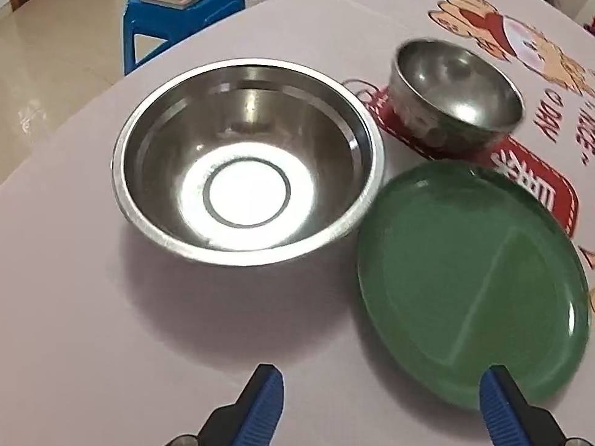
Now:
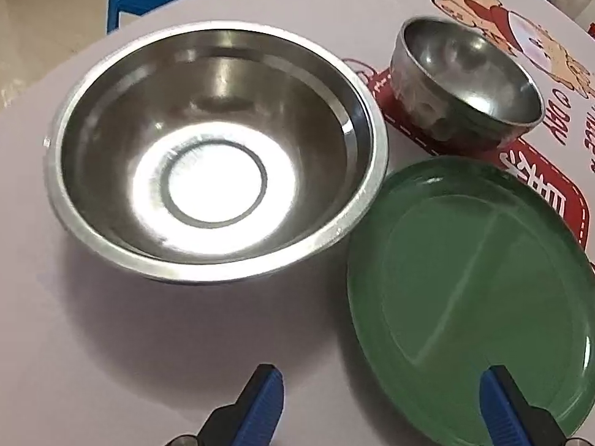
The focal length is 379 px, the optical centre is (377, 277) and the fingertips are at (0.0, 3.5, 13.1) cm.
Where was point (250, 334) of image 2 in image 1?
[280, 310]
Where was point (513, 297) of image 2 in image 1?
[501, 279]
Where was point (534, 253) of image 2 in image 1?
[520, 243]
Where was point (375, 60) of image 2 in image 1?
[377, 79]
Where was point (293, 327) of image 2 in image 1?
[315, 303]
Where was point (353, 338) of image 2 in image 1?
[364, 311]
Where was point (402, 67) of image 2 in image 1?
[397, 87]
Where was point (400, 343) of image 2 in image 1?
[402, 316]
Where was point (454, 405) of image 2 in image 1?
[451, 366]
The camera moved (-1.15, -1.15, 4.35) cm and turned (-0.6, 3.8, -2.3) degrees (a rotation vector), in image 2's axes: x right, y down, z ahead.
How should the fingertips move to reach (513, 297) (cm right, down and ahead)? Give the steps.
Same point in image 1: (501, 279)
Lens distortion: small
Corrected for the turn = (501, 279) rotated by (0.6, -3.8, 2.3) degrees = (474, 279)
Disparity in x = 474 − 513 = -39 px
Pixels from centre = 474 − 377 = 97 px
Depth = (focal length × move right − pixels from centre × move ahead) ÷ disparity = (379 × (-1.15) − 97 × 4.35) ÷ (-39) = (-435.85 − 421.95) ÷ (-39) = -857.8 ÷ (-39) = 22.0 cm
Right of the camera ≈ 8.3 cm
Down from the camera ≈ 1.2 cm
From the fingertips = (right, down, depth) − fingertips = (8.3, 1.2, 22.0) − (0.0, 3.5, 13.1) = (8.3, -2.3, 8.9) cm
Would the fingertips close on that exact spot? no
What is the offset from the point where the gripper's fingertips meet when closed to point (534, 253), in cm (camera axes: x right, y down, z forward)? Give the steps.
Same point in image 1: (520, 243)
Lens distortion: small
Corrected for the turn = (520, 243) rotated by (0.6, -3.8, 2.3) degrees = (493, 245)
Disparity in x = 493 − 534 = -41 px
Pixels from centre = 493 − 377 = 116 px
Depth = (focal length × move right − pixels from centre × move ahead) ÷ disparity = (379 × (-1.15) − 116 × 4.35) ÷ (-41) = (-435.85 − 504.6) ÷ (-41) = -940.45 ÷ (-41) = 22.9 cm
Right of the camera ≈ 10.2 cm
Down from the camera ≈ -1.6 cm
From the fingertips = (right, down, depth) − fingertips = (10.2, -1.6, 22.9) − (0.0, 3.5, 13.1) = (10.2, -5.1, 9.8) cm
Would the fingertips close on that exact spot? no
